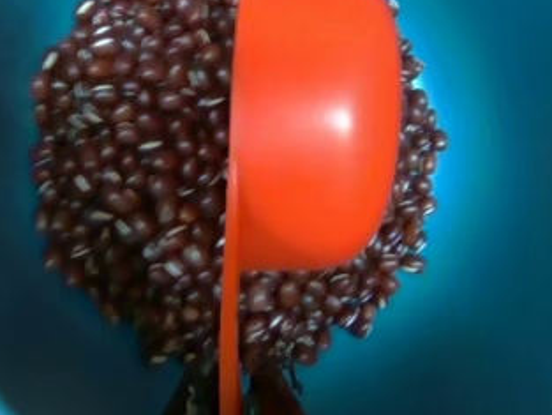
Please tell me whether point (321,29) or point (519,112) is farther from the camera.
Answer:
point (519,112)
